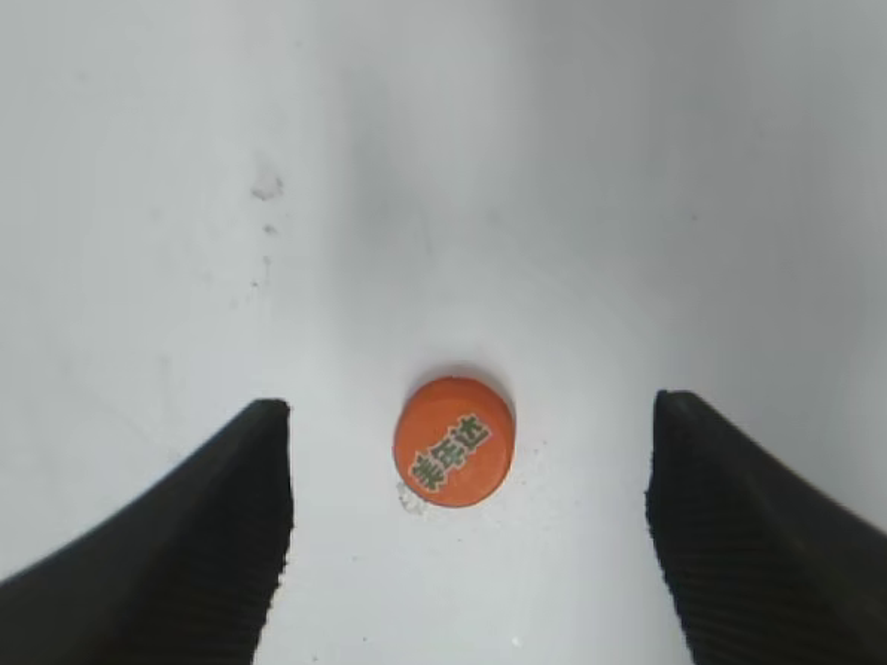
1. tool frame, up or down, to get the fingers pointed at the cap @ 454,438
Down
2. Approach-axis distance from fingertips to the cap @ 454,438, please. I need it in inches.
1.6 in
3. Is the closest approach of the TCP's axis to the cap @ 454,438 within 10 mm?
Nope
